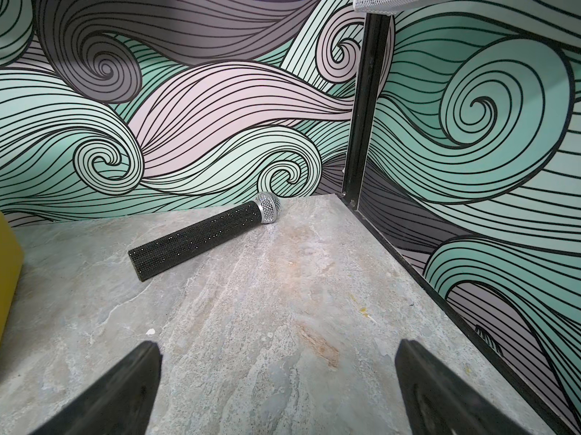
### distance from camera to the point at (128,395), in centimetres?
7.6

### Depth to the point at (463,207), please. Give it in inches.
13.1

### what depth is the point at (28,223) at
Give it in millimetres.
418

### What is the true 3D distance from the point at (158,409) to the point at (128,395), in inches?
5.7

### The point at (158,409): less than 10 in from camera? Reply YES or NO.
YES

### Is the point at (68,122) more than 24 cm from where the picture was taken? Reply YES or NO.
YES

